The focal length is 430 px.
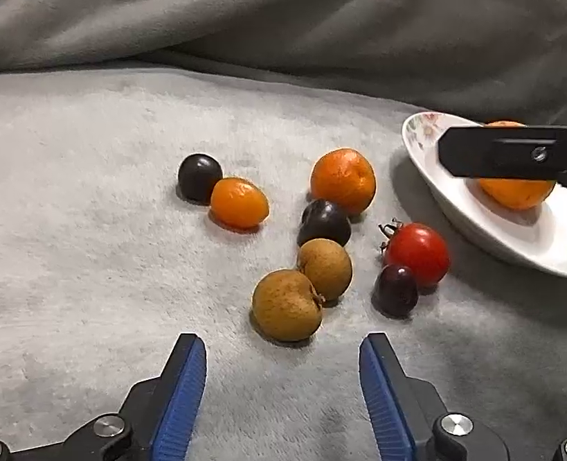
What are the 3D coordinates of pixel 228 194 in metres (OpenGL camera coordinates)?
(-0.026, 0.017, -0.200)

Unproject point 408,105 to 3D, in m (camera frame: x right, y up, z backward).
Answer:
(0.123, 0.123, -0.394)

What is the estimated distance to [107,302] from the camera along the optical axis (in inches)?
6.15

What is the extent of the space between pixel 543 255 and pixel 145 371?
267 millimetres

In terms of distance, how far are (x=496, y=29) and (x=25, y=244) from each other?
1.429 ft

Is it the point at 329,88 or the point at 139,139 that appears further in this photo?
the point at 329,88

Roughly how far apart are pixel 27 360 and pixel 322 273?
12.4 centimetres

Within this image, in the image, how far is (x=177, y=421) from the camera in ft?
0.28

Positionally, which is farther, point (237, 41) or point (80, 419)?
point (237, 41)

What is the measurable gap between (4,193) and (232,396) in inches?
5.78

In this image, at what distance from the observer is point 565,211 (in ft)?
0.96

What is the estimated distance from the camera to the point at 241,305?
0.572 feet

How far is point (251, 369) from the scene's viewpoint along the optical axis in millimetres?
153

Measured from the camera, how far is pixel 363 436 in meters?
0.14

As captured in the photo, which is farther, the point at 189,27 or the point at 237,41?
the point at 237,41

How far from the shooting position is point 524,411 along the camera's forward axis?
16.4 cm

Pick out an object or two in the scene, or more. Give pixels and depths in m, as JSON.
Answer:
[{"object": "kumquat", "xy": [238, 203], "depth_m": 0.200}, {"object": "mandarin", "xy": [342, 180], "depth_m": 0.222}, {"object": "red tomato", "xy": [418, 251], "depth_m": 0.203}, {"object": "white floral plate", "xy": [534, 238], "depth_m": 0.281}]

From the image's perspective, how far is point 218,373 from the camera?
14.7 centimetres
